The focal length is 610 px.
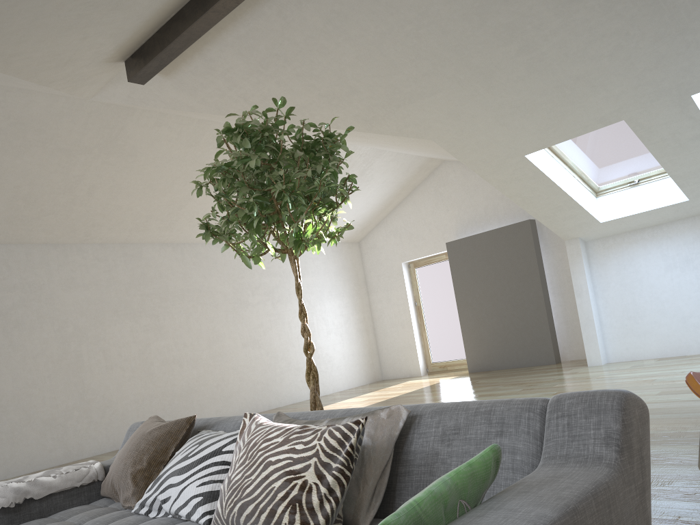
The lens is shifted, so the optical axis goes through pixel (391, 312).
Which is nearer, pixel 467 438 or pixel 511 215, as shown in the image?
pixel 467 438

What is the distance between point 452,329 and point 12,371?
679 cm

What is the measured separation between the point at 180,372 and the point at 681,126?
7.08 metres

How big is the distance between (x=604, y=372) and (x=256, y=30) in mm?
5215

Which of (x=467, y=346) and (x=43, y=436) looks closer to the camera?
(x=43, y=436)

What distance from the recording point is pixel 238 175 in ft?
7.93

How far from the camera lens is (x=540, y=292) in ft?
30.4

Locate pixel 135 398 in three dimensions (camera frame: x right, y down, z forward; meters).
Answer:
(-3.50, 1.16, 8.27)

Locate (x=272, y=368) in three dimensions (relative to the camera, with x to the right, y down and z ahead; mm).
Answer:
(-1979, 926, 10038)

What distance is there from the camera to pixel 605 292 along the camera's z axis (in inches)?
317

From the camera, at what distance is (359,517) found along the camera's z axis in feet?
5.31

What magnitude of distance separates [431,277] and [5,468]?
23.4 ft

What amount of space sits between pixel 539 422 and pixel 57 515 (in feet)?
6.80

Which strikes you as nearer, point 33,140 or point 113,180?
point 33,140

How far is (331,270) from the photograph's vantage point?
11.4 m

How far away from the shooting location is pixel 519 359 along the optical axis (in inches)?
378

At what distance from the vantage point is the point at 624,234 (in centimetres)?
783

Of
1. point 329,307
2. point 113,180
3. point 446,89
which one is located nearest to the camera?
point 446,89

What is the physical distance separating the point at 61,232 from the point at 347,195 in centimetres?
640

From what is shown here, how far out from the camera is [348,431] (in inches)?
63.0

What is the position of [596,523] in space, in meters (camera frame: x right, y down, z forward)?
(0.40, 0.41, 1.19)

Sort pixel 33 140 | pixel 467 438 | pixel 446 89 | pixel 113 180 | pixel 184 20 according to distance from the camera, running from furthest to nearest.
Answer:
1. pixel 113 180
2. pixel 33 140
3. pixel 446 89
4. pixel 184 20
5. pixel 467 438

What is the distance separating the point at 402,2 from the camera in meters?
4.54
